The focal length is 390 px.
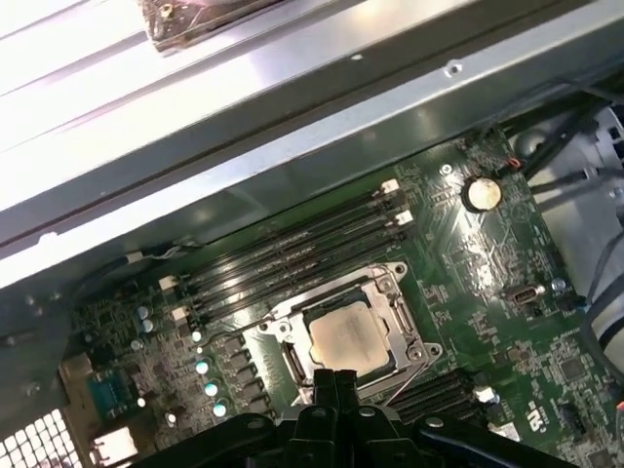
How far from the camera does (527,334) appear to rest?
0.24 m

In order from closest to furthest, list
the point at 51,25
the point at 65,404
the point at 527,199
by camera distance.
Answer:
the point at 65,404 < the point at 527,199 < the point at 51,25

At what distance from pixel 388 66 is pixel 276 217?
0.16 m

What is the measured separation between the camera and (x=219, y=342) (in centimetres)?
24.9

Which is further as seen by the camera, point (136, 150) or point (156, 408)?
point (156, 408)

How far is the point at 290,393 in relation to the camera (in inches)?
9.67

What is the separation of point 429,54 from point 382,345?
0.18 m

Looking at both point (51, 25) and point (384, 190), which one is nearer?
point (384, 190)

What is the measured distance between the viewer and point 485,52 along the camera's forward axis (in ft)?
0.32

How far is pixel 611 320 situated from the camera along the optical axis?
25.0cm

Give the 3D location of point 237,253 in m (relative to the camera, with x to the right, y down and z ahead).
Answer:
(-0.046, 0.010, 0.248)

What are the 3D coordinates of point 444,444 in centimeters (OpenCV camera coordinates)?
(3.6, 5.5, 10.2)

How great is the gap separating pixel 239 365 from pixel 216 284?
0.05 meters

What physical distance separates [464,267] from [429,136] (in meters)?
0.09

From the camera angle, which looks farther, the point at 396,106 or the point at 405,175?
the point at 405,175

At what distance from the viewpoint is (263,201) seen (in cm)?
20.1

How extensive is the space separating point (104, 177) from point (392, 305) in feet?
0.60

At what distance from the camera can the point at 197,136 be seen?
0.10 meters

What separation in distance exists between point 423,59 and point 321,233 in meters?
0.15

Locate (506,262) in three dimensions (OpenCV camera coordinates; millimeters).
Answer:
(124, 15, 243)

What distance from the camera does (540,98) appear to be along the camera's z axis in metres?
0.24

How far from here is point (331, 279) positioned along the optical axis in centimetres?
24.6

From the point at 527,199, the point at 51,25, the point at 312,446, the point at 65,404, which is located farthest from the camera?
the point at 51,25
